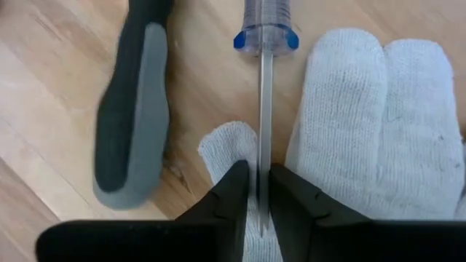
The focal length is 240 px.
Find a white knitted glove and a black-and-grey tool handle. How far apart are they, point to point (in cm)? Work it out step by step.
White knitted glove: pixel (378, 124), depth ≈ 8.4 cm
Black-and-grey tool handle: pixel (134, 109), depth ≈ 9.0 cm
Difference across the image ≈ 9.1 cm
Depth difference = 9.0 - 8.4 = 0.6 cm
Total distance = √(difference across the image² + depth difference²) = √(9.1² + 0.6²) = 9.1 cm
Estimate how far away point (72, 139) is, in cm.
11.7
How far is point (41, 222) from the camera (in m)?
0.12
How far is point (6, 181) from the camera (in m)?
0.12
